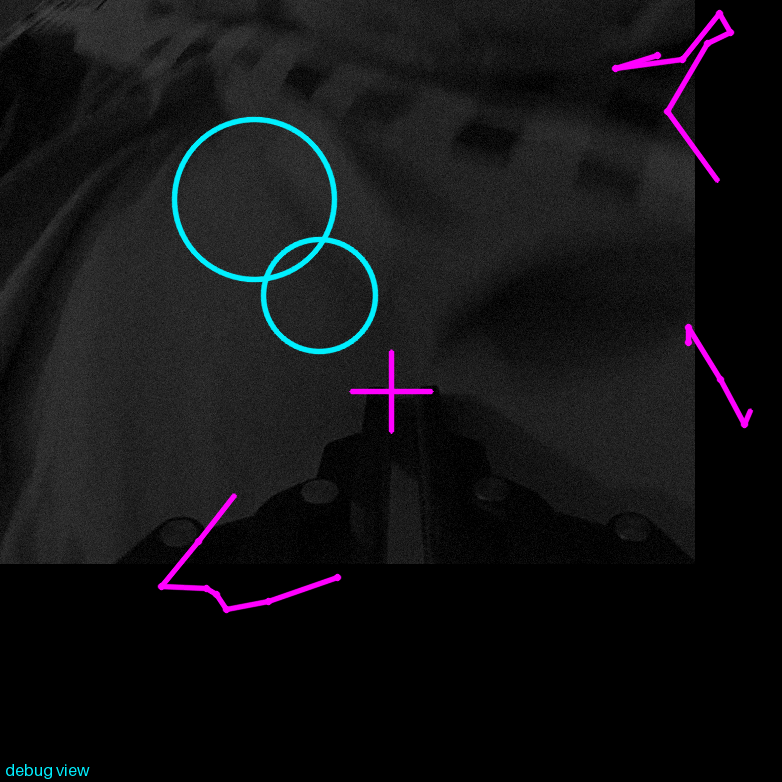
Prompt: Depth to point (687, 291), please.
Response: 4.4 inches.

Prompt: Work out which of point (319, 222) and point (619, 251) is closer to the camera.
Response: Point (619, 251).

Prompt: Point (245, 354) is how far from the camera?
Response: 5.4 inches.

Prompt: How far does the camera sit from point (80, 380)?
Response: 6.1 inches.

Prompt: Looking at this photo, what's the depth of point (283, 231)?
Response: 6.4 inches.

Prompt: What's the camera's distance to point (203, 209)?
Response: 7.2 inches.

